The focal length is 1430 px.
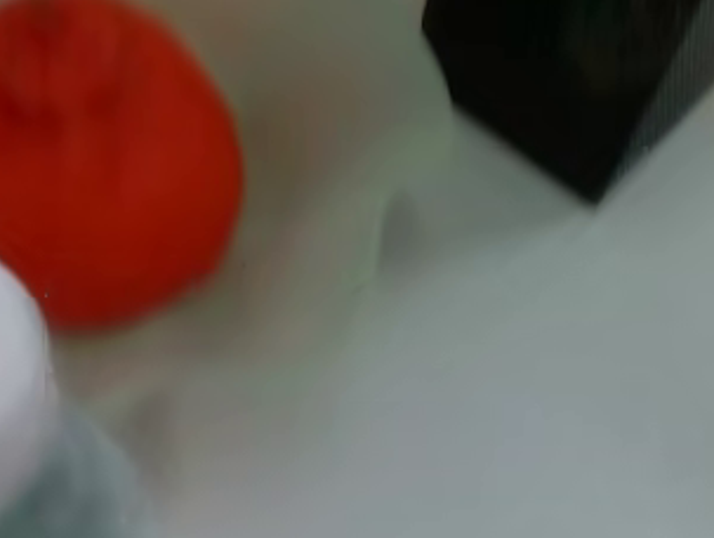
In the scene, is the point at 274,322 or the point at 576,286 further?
the point at 576,286

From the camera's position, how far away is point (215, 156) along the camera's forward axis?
0.348 metres

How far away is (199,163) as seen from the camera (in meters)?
0.341

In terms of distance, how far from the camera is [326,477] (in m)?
0.348

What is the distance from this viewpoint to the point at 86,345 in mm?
358

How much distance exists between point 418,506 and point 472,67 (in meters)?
0.126

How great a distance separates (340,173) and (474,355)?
0.059 m

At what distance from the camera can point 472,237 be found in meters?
0.391

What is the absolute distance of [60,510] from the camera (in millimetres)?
198

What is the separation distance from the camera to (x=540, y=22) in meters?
0.368

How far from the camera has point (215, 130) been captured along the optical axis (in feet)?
1.154

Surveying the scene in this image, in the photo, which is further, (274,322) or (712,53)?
(712,53)

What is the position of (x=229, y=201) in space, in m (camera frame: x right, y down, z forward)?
(-0.031, -0.017, 0.358)

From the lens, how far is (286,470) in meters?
0.348

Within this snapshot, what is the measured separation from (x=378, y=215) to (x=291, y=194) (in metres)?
0.053

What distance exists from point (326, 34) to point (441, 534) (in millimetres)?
133

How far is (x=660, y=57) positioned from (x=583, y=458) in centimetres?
10.2

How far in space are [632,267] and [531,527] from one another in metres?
0.085

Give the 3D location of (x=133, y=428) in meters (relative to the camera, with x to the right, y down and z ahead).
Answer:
(-0.053, 0.038, 0.349)

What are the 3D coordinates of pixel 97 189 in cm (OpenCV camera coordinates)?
(-5.7, -1.8, 32.6)
